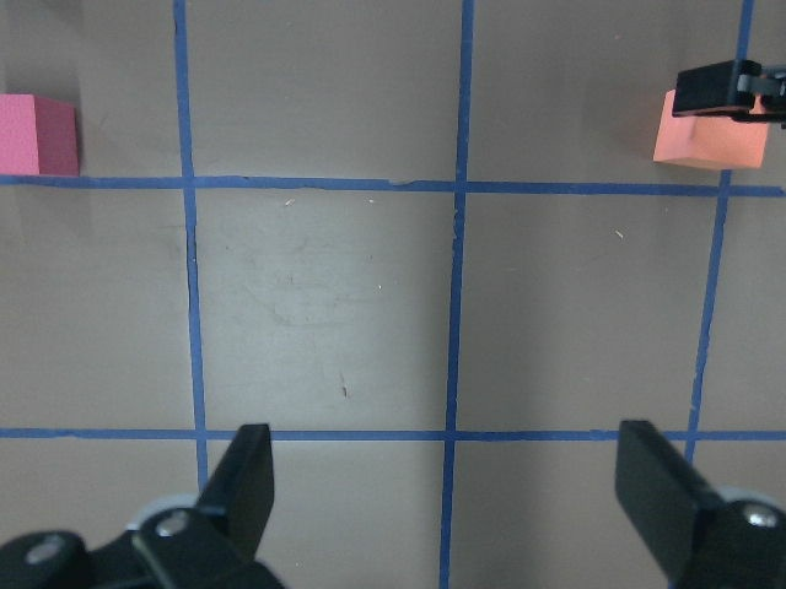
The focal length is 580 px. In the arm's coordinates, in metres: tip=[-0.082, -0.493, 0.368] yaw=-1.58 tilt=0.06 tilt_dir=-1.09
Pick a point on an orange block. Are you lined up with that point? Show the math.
Orange block: pixel (696, 141)
Spot straight below the gripper: (404, 263)
Offset right in the image ~ 0.227 m
Offset up in the image ~ 0.100 m
Image right, in the arm's axes = (cos(yaw), sin(yaw)) = (cos(-1.58), sin(-1.58)) = (-0.009, -1.000)
Image up, in the arm's axes = (-sin(yaw), cos(yaw)) = (1.000, -0.009)
Move = offset right * image right + offset up * image up = 0.227 * (-0.009, -1.000) + 0.100 * (1.000, -0.009) = (0.098, -0.228) m
Target = tip + move = (-0.082, -0.493) + (0.098, -0.228) = (0.016, -0.721) m
Length of the move = sqrt(0.098**2 + (-0.228)**2) = 0.248 m
Lined up (within 0.02 m)? 0.248 >= 0.02, so no
